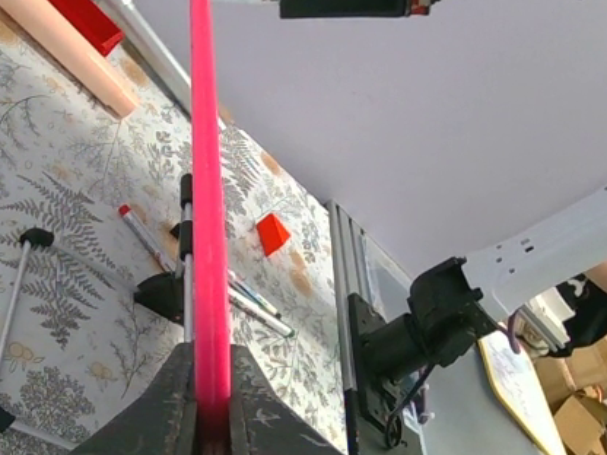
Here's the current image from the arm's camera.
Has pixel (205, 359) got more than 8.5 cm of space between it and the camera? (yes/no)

Yes.

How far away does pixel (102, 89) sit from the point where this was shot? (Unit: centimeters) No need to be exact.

60

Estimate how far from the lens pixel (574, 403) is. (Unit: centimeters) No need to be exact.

309

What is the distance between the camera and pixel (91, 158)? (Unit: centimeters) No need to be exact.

54

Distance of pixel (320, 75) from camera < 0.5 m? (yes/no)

No.

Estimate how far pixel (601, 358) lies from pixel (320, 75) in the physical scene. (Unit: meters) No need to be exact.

2.83

